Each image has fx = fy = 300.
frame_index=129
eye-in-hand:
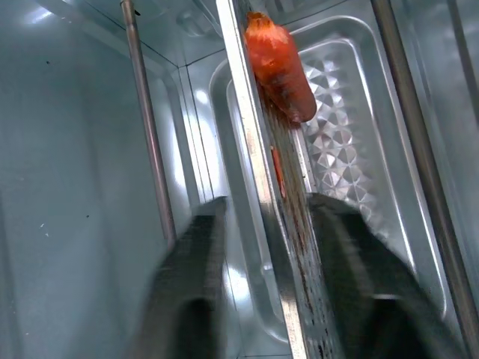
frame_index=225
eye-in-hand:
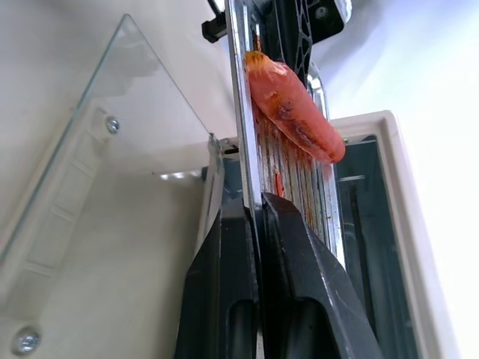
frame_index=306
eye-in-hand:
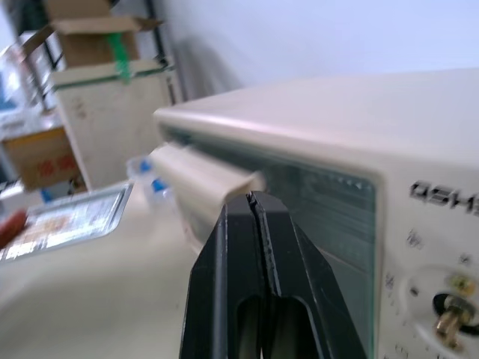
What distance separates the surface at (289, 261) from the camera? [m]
0.063m.

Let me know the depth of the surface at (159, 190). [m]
0.570m.

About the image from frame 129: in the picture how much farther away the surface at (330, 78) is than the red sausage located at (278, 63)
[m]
0.116m.

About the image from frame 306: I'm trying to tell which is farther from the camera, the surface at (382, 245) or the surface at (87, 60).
The surface at (87, 60).

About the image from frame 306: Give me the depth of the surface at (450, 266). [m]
0.115m.

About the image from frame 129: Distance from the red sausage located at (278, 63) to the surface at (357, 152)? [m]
0.137m.

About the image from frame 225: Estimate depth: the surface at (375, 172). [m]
0.236m.

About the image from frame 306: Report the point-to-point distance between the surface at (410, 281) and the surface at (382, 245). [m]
0.019m.

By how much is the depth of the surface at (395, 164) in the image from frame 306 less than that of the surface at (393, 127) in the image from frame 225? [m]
0.117m.

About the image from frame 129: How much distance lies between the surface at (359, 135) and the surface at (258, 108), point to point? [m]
0.167m.

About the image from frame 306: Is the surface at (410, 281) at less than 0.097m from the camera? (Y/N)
N.

